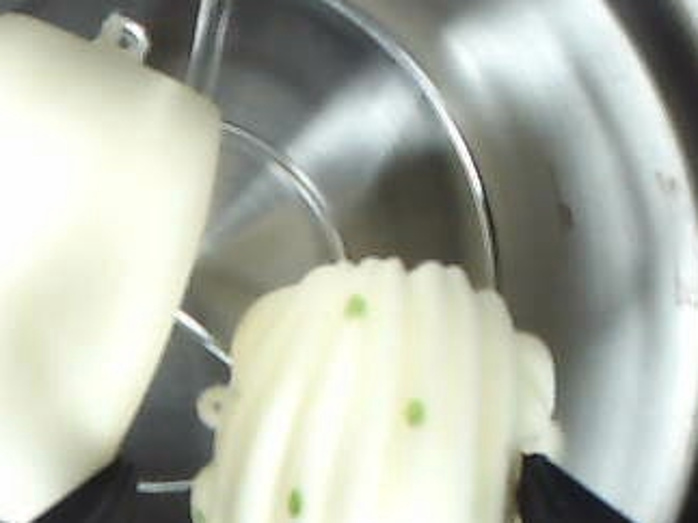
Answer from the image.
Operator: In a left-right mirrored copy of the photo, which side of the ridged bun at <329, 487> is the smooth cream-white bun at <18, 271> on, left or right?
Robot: right
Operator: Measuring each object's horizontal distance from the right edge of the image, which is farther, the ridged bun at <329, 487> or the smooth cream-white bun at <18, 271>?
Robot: the smooth cream-white bun
